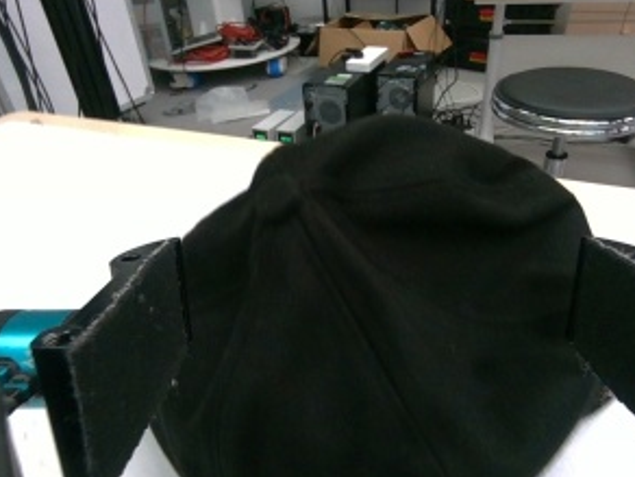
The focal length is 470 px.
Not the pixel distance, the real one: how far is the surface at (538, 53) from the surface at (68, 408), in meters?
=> 1.856 m
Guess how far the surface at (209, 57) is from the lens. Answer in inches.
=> 109.5 in
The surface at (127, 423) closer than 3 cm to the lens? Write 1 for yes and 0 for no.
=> 0
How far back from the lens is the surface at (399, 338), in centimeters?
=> 16.2 cm
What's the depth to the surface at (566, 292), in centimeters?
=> 19.2 cm
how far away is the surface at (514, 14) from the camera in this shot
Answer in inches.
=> 87.5 in
